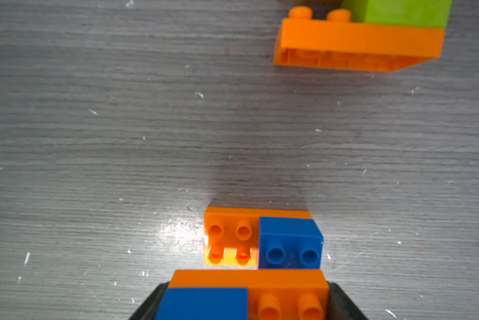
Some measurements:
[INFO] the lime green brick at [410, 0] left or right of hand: right
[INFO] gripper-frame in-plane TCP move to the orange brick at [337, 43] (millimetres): 32 to the right and 91 up
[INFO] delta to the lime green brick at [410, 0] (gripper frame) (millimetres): 58 to the right, 104 up and 36 forward
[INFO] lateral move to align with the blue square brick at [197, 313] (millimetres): 20 to the left
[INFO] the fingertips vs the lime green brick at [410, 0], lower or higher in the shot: lower
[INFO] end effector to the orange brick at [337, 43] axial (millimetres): 34
